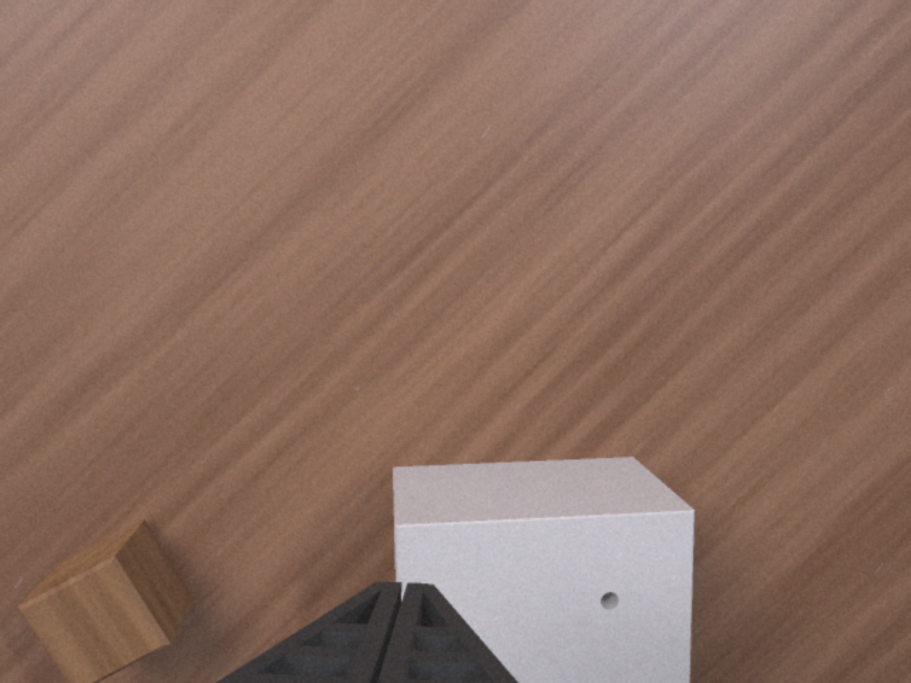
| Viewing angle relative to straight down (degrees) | 9 |
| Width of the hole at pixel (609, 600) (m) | 0.005 |
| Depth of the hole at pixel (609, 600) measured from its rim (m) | 0.005 |
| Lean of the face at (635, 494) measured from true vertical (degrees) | 0 |
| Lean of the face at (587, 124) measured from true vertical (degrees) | 90 |
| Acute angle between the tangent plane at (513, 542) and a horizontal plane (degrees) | 0 |
